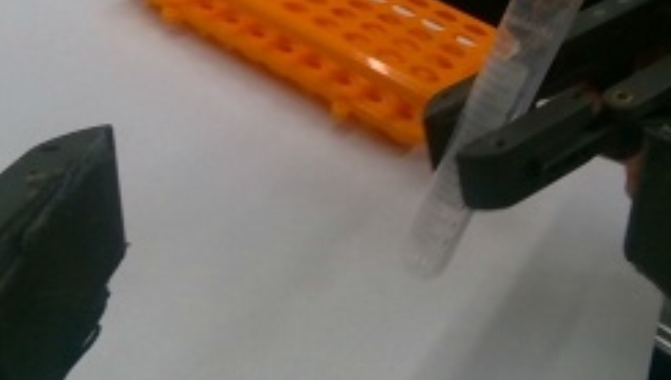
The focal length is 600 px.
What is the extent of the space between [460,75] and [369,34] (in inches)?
2.35

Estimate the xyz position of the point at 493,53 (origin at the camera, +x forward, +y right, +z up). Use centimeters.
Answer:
(15.9, 4.2, 3.7)

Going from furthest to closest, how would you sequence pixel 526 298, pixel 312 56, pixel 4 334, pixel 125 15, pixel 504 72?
pixel 125 15 > pixel 312 56 > pixel 526 298 > pixel 504 72 > pixel 4 334

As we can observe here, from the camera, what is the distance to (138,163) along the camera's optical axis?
295 millimetres

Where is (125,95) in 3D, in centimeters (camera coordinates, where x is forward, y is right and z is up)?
(33.2, -12.0, 5.4)

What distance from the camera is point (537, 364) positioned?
27.0cm

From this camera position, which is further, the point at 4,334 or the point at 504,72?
the point at 504,72

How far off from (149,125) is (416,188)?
15.1 centimetres

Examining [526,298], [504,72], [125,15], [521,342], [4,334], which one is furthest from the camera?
[125,15]

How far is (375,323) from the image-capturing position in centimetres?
26.3

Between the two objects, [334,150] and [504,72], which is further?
[334,150]

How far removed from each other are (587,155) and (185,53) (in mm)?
282

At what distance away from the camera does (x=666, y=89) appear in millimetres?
157

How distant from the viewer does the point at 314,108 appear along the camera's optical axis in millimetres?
367

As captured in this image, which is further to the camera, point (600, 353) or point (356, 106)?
point (356, 106)

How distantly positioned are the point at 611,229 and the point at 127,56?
12.07 inches

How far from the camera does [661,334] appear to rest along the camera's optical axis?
0.993 ft

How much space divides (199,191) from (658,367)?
23.2 cm

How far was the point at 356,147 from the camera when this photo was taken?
350mm

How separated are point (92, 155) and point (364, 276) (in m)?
0.207

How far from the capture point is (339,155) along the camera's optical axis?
341 mm

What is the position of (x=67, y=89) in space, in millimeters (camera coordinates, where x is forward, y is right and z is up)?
(323, -149, 56)

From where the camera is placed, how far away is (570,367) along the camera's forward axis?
273 millimetres
